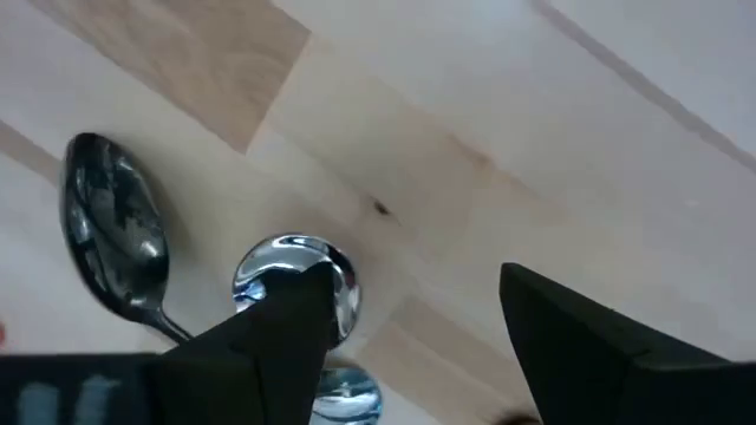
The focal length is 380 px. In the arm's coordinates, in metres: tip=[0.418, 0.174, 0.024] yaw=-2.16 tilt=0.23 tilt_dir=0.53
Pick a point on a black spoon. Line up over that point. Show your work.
Black spoon: pixel (113, 235)
Going straight down, the gripper lands at: (427, 252)
Error right in the image ≈ -0.106 m
Error up in the image ≈ 0.005 m
Image right, in the arm's axes = (cos(yaw), sin(yaw)) = (cos(-2.16), sin(-2.16)) = (-0.556, -0.831)
Image up, in the arm's axes = (-sin(yaw), cos(yaw)) = (0.831, -0.556)
Move = error right × image right + error up × image up = -0.106 × (-0.556, -0.831) + 0.005 × (0.831, -0.556) = (0.063, 0.085) m
New position = tip + move = (0.418, 0.174) + (0.063, 0.085) = (0.481, 0.259) m
Distance to move = √(0.063² + 0.085²) = 0.106 m
Lined up to begin with (within 0.02 m)? 0.106 ≥ 0.02, so no
